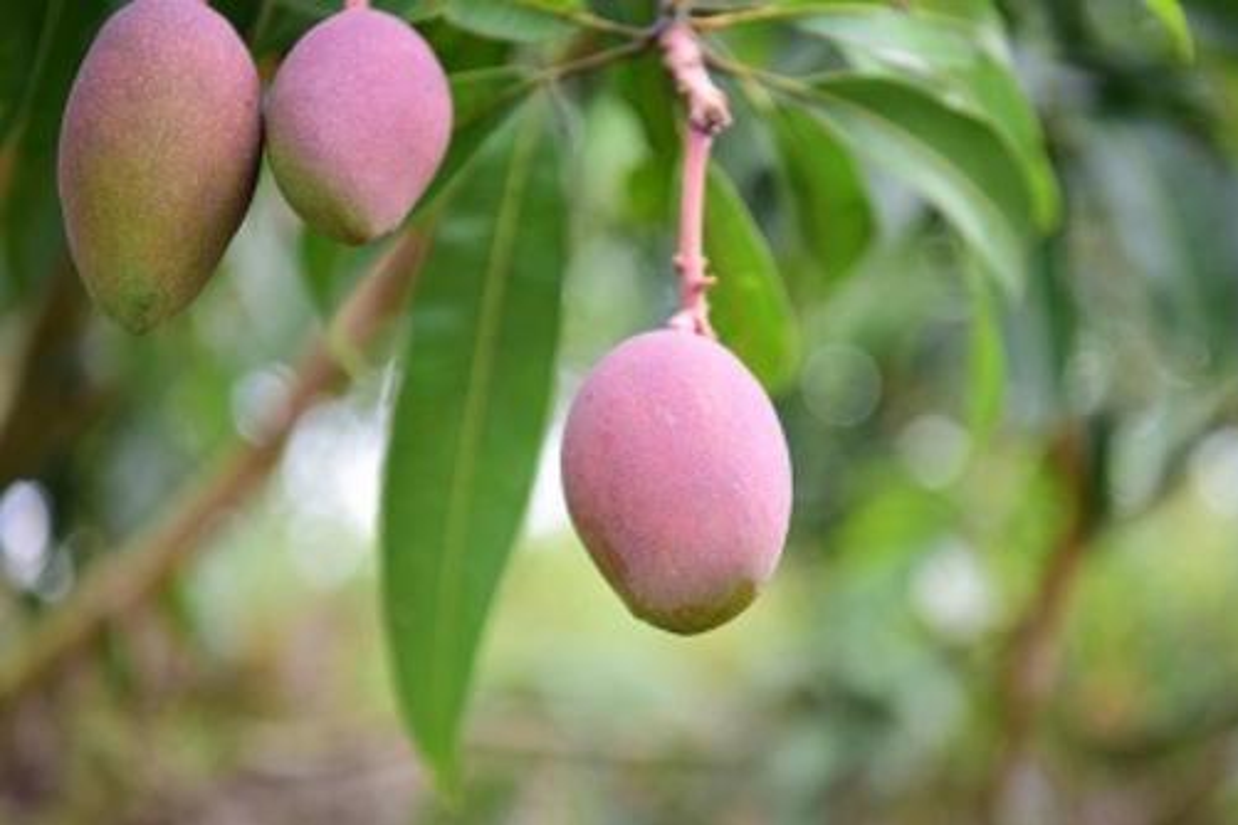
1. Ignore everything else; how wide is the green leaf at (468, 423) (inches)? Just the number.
2.2
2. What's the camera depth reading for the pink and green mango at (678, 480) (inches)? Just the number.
33.1
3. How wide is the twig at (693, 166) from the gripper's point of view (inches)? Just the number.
0.3
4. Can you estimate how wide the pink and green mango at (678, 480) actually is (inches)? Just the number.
3.3
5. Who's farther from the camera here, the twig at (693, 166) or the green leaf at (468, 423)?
green leaf
